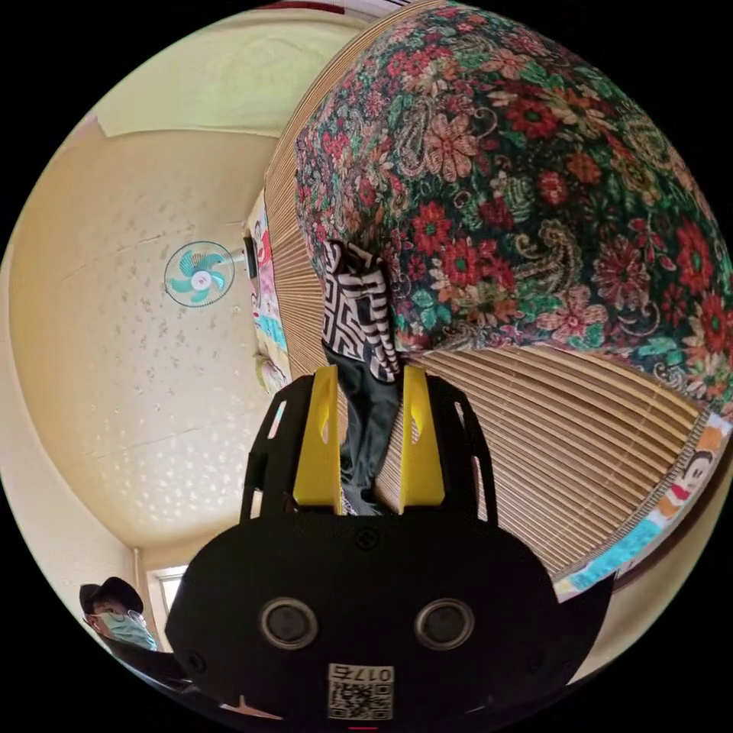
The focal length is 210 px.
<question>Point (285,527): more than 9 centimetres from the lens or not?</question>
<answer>Nope</answer>
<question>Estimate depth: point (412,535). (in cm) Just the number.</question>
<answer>4.4</answer>
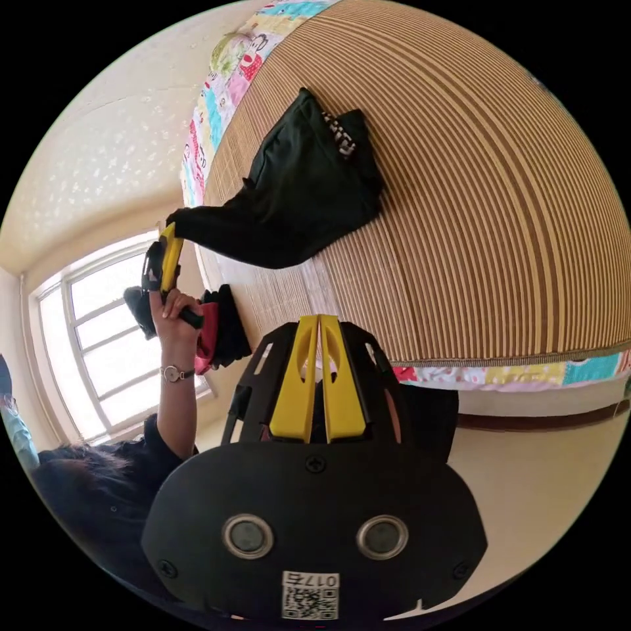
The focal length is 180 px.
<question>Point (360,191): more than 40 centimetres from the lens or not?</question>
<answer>Nope</answer>
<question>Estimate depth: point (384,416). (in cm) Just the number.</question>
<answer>6.2</answer>
